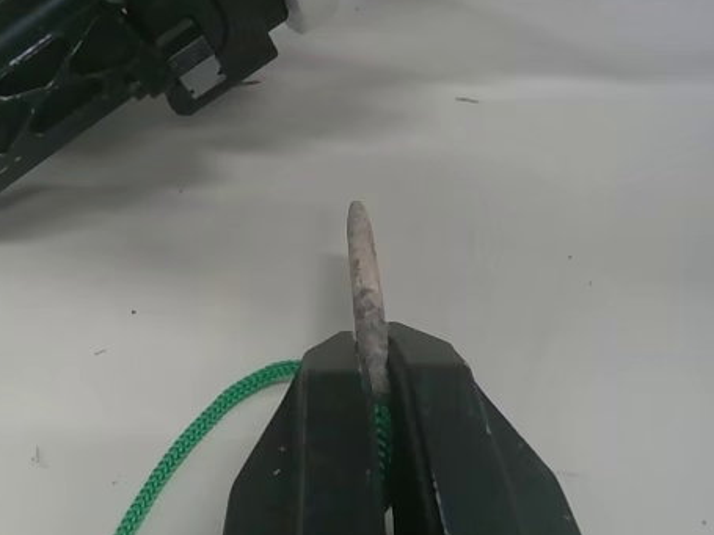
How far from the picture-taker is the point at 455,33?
0.198 metres

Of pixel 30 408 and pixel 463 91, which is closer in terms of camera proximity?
pixel 30 408

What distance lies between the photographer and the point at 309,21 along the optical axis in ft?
0.444

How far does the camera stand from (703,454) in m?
0.108

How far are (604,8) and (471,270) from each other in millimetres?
131

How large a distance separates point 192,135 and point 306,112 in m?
0.031

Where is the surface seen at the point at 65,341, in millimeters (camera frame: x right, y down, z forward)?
(-56, 14, 115)

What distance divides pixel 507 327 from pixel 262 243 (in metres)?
0.054

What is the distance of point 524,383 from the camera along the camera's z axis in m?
0.116

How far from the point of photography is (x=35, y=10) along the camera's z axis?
10.8 cm

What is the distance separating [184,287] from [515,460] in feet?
0.263

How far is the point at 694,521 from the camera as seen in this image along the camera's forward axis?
0.331 feet

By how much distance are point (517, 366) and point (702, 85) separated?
12.0 cm

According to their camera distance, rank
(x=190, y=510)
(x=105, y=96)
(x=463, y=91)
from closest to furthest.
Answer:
(x=190, y=510) → (x=105, y=96) → (x=463, y=91)

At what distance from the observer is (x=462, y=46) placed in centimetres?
19.3

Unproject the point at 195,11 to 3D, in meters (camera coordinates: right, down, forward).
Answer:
(-0.031, -0.049, 0.119)

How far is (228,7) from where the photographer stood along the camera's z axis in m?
0.124

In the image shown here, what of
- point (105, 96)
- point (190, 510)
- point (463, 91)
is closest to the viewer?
point (190, 510)

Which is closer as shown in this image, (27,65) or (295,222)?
(27,65)

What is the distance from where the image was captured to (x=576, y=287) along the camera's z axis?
0.430ft

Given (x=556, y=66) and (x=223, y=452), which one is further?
(x=556, y=66)

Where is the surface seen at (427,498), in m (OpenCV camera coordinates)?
(0.007, 0.023, 0.062)

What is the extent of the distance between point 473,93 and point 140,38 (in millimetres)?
97
